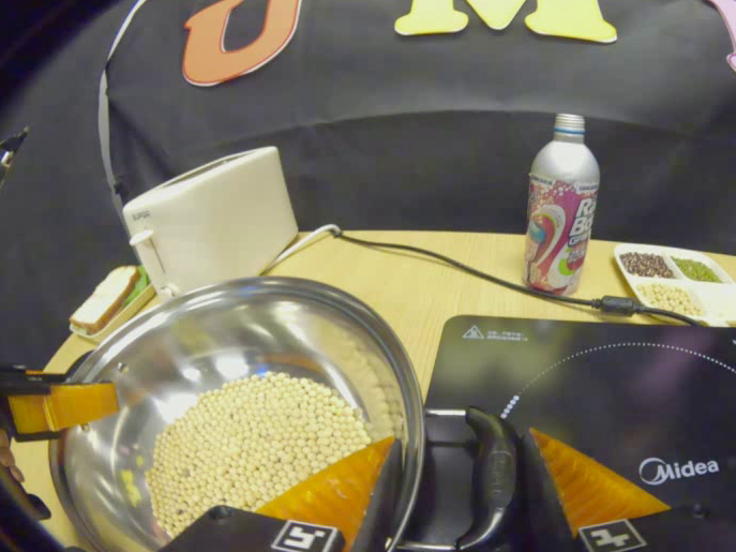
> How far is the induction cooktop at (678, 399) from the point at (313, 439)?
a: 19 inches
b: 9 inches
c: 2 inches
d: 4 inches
b: 9 inches
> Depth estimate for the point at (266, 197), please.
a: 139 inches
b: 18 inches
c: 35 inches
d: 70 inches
b: 18 inches
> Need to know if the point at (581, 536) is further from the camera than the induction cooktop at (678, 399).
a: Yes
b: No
b: No
